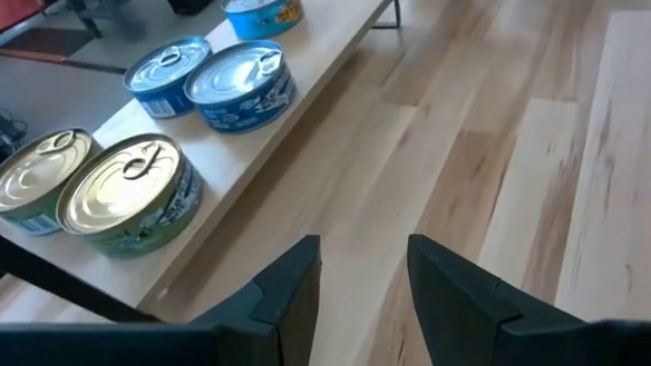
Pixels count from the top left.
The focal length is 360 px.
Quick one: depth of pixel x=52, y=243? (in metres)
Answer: 0.269 m.
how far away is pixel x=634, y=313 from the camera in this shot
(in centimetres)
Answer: 17.7 cm.
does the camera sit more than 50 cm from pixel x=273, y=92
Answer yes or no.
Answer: No.
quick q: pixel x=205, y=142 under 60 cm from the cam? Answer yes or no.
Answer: Yes.
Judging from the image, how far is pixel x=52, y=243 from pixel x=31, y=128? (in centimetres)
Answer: 295.2 cm.
